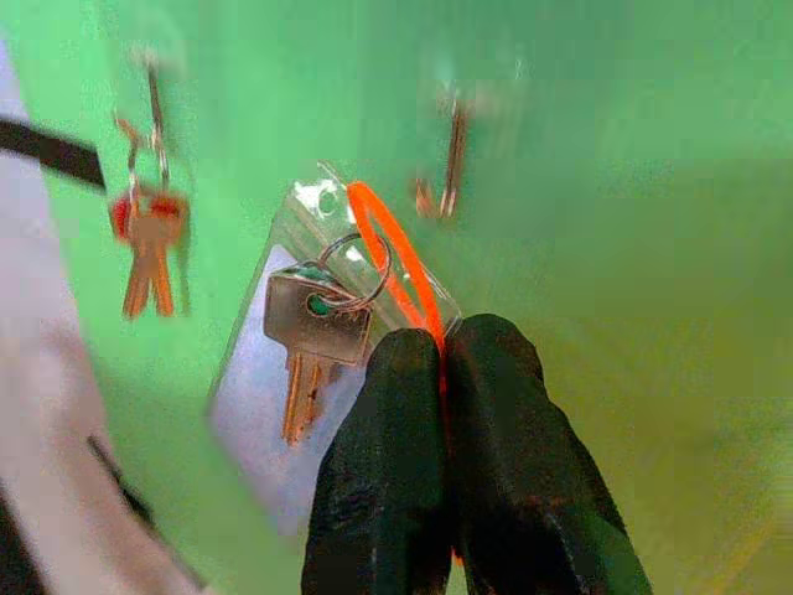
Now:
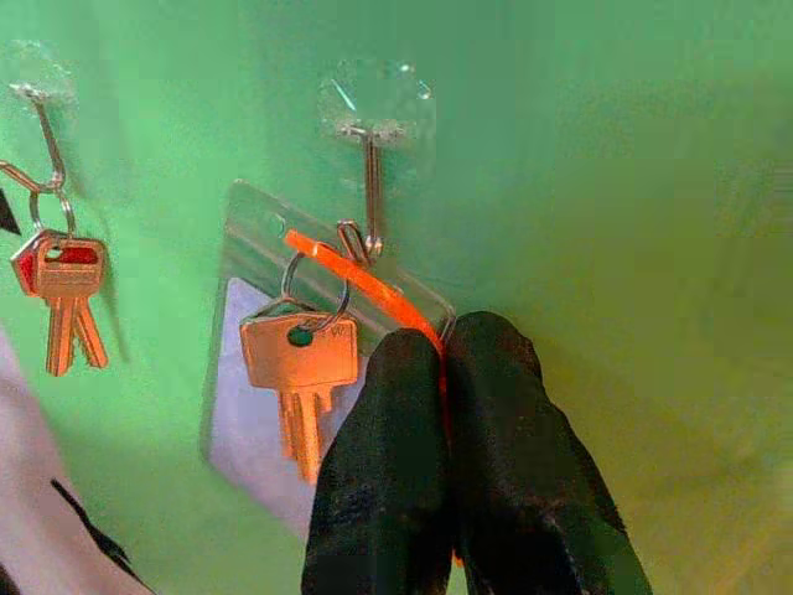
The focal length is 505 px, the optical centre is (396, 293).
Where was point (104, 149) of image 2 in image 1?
[203, 111]
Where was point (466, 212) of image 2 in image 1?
[541, 182]
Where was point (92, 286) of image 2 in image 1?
[171, 239]
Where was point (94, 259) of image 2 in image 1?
[177, 214]
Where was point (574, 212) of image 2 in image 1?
[643, 186]
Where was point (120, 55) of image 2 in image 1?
[235, 26]
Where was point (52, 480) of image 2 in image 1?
[89, 437]
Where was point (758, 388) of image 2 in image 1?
out of view
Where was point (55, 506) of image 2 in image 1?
[87, 461]
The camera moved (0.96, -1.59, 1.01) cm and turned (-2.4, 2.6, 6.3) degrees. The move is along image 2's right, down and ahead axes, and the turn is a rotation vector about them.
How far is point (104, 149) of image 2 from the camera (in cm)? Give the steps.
Match in image 1: (203, 111)
Lens distortion: small
Corrected for the turn = (203, 111) rotated by (2.4, -2.6, -6.3) degrees = (152, 107)
Disparity in x = 152 - 104 = 48 px
Pixels from centre = 152 - 396 = -244 px
Depth = (focal length * move right - pixels from centre * move ahead) / disparity = (505 * 0.96 - (-244) * 1.01) / 48 = (484.8 - (-246.44)) / 48 = 731.24 / 48 = 15.2 cm
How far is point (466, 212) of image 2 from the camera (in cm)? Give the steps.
Match in image 1: (541, 182)
Lens distortion: small
Corrected for the turn = (541, 182) rotated by (2.4, -2.6, -6.3) degrees = (504, 147)
Disparity in y = 147 - 212 = -65 px
Pixels from centre = 147 - 293 = -146 px
Depth = (focal length * move down - pixels from centre * move ahead) / disparity = (505 * (-1.59) - (-146) * 1.01) / (-65) = (-802.95 - (-147.46)) / (-65) = -655.49 / (-65) = 10.1 cm
